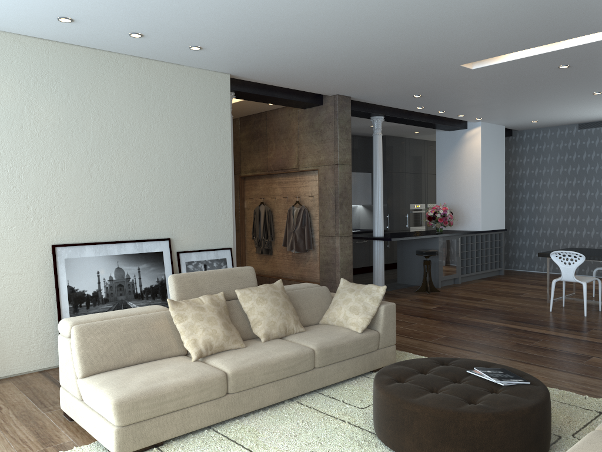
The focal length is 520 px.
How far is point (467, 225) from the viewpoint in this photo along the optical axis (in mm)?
10091

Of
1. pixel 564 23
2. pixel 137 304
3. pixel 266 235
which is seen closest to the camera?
pixel 564 23

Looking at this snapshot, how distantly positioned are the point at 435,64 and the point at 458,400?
13.1 feet

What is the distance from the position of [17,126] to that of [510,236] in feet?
32.3

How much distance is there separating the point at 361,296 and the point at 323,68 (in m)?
2.73

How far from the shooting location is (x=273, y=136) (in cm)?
830

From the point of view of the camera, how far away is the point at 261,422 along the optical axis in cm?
348

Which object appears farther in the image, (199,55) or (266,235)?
(266,235)

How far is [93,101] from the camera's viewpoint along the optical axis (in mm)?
5008

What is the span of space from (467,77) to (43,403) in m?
5.64

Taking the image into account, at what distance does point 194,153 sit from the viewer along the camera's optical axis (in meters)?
5.75

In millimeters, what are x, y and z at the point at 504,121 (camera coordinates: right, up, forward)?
(3849, 1972, 9851)

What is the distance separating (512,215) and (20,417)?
10180 mm

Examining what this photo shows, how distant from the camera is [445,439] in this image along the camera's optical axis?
2.78 meters

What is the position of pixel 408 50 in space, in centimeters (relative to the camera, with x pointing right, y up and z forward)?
(108, 175, 521)

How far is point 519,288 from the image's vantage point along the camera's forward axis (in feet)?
29.3

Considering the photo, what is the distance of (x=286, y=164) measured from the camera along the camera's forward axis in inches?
319

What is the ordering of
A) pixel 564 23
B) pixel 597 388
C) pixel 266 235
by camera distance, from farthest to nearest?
pixel 266 235 > pixel 564 23 > pixel 597 388

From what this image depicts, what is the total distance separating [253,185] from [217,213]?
3006 mm

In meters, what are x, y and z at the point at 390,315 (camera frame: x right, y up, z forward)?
(0.79, -0.79, 4.58)

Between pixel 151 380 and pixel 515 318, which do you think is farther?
pixel 515 318

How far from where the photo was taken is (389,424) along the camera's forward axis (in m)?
3.03

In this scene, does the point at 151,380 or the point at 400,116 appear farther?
the point at 400,116
